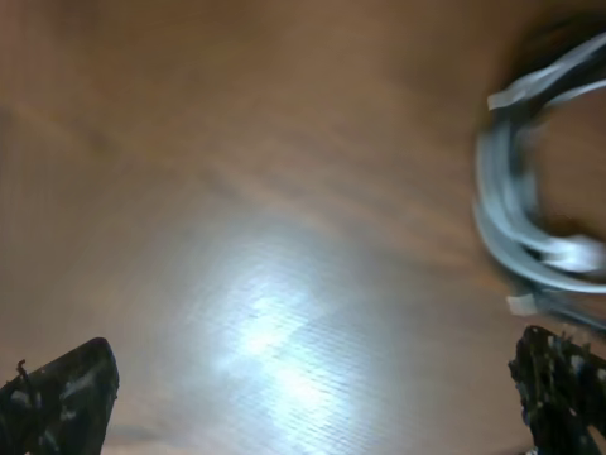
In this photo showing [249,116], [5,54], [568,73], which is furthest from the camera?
[5,54]

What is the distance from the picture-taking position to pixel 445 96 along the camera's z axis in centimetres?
21.5

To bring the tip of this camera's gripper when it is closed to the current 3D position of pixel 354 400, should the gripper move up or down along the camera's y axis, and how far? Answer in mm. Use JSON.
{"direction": "down", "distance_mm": 74}

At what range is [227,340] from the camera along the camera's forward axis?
27.1 centimetres

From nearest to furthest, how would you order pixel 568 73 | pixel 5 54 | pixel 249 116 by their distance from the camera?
1. pixel 568 73
2. pixel 249 116
3. pixel 5 54

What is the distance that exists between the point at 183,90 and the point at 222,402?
20.6cm

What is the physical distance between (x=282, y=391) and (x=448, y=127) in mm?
192

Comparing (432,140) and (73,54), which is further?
(73,54)

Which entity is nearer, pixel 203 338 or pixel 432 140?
pixel 432 140

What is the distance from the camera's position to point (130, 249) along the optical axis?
0.908ft

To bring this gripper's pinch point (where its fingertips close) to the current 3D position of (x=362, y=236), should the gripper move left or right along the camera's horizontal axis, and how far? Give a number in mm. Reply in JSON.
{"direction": "right", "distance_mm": 35}

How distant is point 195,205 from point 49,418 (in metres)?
0.193

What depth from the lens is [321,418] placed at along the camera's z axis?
265 mm

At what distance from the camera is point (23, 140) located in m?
0.282

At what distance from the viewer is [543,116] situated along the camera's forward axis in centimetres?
20.6

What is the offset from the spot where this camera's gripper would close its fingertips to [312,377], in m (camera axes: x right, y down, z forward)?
(0.006, 0.061, 0.167)

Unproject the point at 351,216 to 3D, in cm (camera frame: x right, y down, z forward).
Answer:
(2.8, -0.6, 23.8)

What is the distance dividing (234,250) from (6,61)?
0.202 m

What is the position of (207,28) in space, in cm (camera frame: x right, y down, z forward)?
(-5.6, -11.6, 23.8)

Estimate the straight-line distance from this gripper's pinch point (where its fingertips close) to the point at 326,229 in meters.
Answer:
0.152

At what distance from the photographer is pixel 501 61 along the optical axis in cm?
20.6

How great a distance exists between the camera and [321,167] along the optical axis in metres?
0.237

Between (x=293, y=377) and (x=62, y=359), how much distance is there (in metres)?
0.203

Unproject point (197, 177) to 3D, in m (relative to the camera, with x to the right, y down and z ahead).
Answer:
(-0.066, -0.031, 0.256)

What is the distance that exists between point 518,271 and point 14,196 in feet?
1.098

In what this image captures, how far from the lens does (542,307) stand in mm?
222

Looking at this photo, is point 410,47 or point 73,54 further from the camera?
point 73,54
